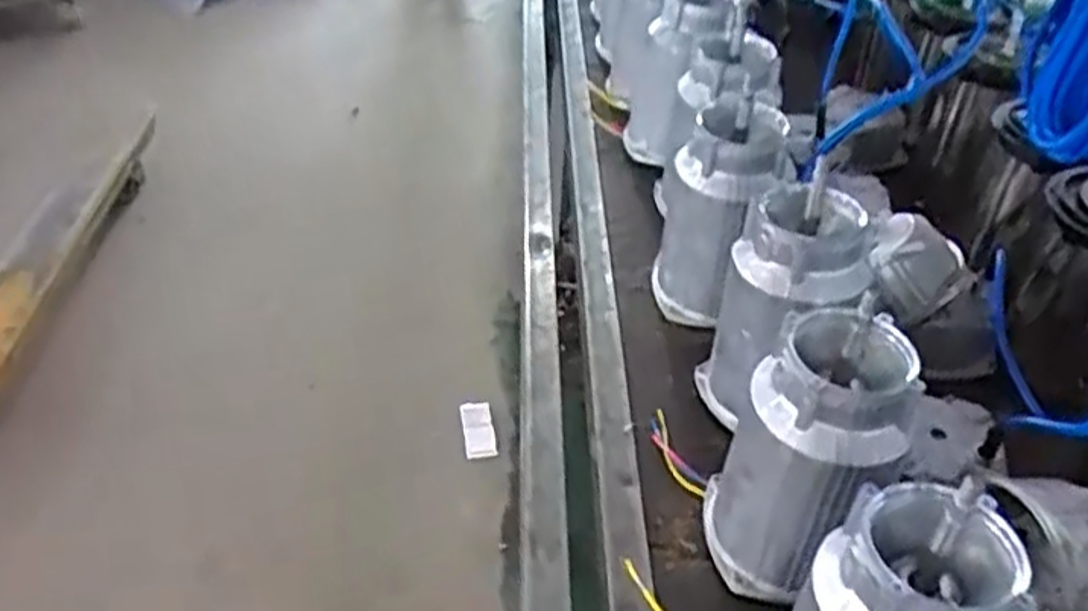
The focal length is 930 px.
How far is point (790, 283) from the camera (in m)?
0.798
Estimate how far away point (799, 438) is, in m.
0.647
